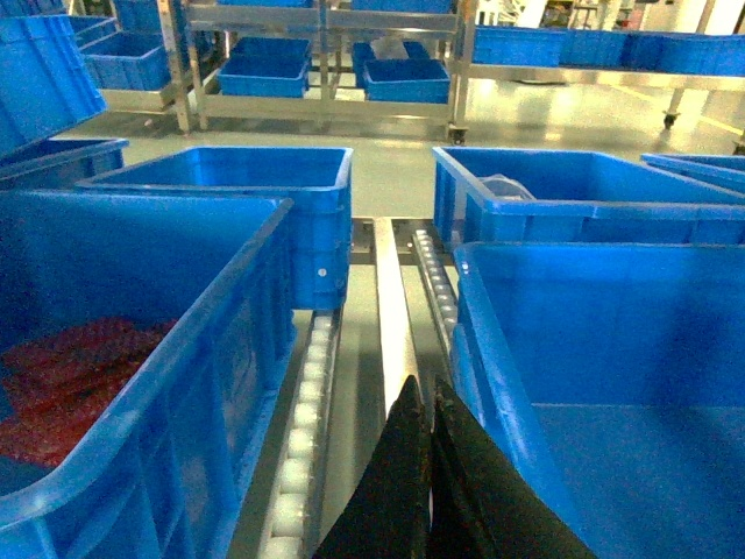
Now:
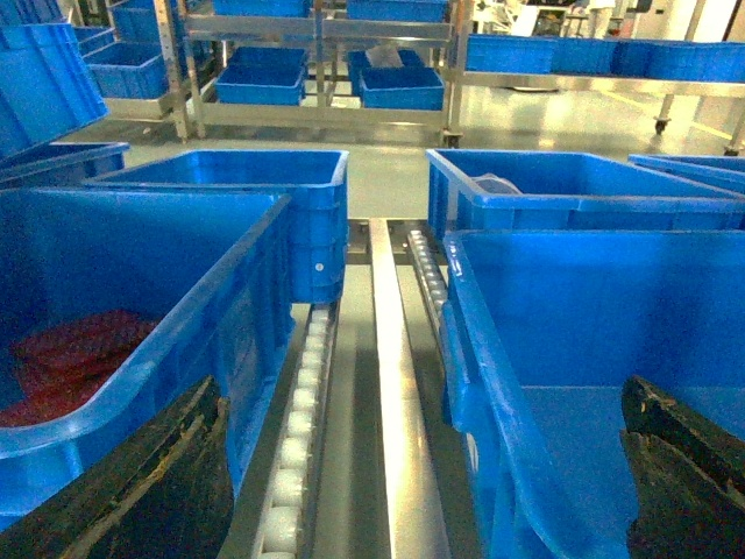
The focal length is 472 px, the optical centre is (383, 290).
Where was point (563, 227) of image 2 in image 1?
[578, 237]
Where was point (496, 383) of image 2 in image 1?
[517, 433]
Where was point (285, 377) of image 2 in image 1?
[287, 390]
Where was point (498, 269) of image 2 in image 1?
[511, 283]
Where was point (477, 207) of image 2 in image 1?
[487, 213]
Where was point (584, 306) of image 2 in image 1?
[601, 322]
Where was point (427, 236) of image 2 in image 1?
[433, 236]
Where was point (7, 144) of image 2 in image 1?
[4, 141]
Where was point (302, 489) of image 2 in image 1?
[303, 516]
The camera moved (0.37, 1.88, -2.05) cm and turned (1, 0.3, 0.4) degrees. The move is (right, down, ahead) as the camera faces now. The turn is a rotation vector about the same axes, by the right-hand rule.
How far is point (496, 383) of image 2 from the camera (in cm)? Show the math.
Match in image 1: (517, 433)
Lens distortion: small
Without the rotation = (517, 433) rotated by (-1, -0.3, -0.4) degrees = (516, 441)
Disparity in y = 441 - 383 = 58 px
Pixels from centre = 441 - 290 = 151 px
Depth = (focal length × move down - pixels from centre × move ahead) / disparity = (472 × 1.88 - 151 × (-2.05)) / 58 = (887.36 - (-309.55)) / 58 = 1196.91 / 58 = 20.6 cm
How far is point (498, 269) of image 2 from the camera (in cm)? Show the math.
Match in image 1: (511, 283)
Lens distortion: small
Without the rotation = (511, 283) rotated by (-1, -0.3, -0.4) degrees = (508, 290)
Disparity in y = 290 - 269 = 21 px
Pixels from centre = 290 - 290 = 0 px
Depth = (focal length × move down - pixels from centre × move ahead) / disparity = (472 × 1.88 - 0 × (-2.05)) / 21 = (887.36 - 0) / 21 = 887.36 / 21 = 42.3 cm
